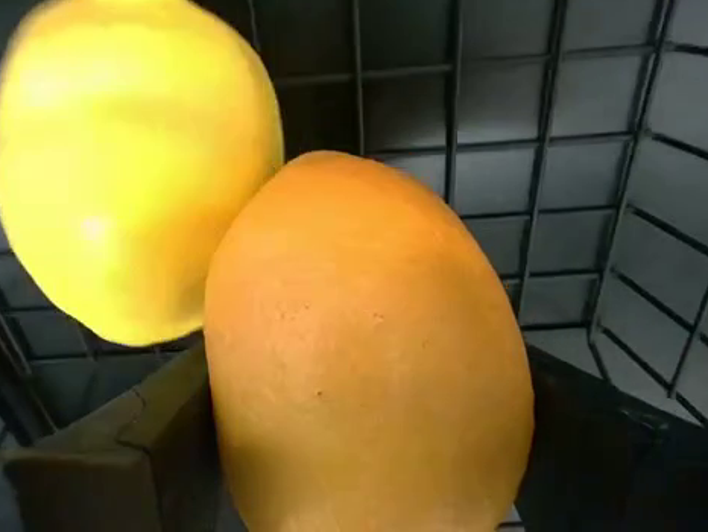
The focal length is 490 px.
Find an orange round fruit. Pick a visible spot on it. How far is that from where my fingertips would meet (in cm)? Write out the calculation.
Where the fingertips would meet: pixel (361, 350), depth: about 11.0 cm
Orange round fruit: pixel (366, 359), depth: about 6.6 cm
Forward = object depth - fingertip depth = 6.6 - 11.0 = -4.4 cm
Right of the fingertips: about -0.3 cm
Down from the fingertips: about -0.6 cm
Distance = sqrt(forward^2 + right^2 + down^2) = sqrt((-4.4)^2 + (-0.3)^2 + (-0.6)^2) = 4.5 cm
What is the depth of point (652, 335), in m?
0.18
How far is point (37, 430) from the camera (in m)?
0.22
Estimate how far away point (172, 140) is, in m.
0.09
